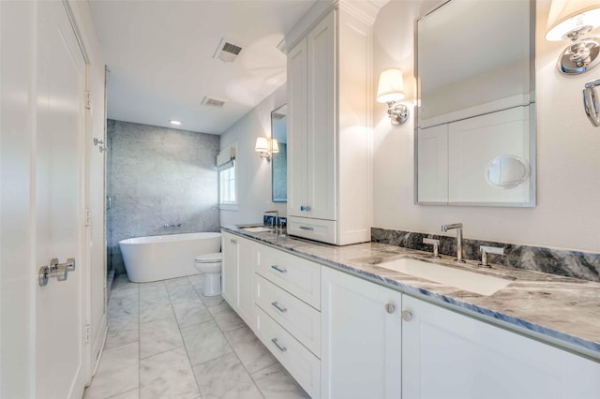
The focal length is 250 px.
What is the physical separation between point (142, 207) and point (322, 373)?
13.8ft

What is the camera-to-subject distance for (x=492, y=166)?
4.00 feet

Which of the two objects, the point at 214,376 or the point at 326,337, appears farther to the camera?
the point at 214,376

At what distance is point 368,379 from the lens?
1.06 m

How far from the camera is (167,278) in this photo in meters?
3.78

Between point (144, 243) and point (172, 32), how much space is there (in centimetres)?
285

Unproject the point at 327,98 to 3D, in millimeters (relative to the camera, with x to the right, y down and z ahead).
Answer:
(191, -697, 1733)

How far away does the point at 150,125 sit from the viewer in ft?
14.5

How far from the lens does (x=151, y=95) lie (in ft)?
10.4

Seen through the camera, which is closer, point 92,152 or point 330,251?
point 330,251

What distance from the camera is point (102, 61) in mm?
2311

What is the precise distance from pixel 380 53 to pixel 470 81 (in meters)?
0.69

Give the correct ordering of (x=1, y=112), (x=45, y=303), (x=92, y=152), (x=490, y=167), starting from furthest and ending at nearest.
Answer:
(x=92, y=152) → (x=490, y=167) → (x=45, y=303) → (x=1, y=112)

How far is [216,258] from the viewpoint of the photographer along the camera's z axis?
3139 millimetres

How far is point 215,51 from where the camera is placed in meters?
2.24

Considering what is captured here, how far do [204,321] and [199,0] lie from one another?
2.64 metres

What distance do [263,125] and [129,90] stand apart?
1.64 meters

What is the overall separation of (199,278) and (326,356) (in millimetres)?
3049

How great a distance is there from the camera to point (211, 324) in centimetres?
237

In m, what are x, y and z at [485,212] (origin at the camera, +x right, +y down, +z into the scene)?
(0.93, 0.06, 1.26)

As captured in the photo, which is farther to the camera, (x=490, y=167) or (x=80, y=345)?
(x=80, y=345)

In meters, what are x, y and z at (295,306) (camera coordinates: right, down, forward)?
(-0.03, 0.65, 1.51)

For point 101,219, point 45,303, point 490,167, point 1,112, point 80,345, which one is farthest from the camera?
point 101,219
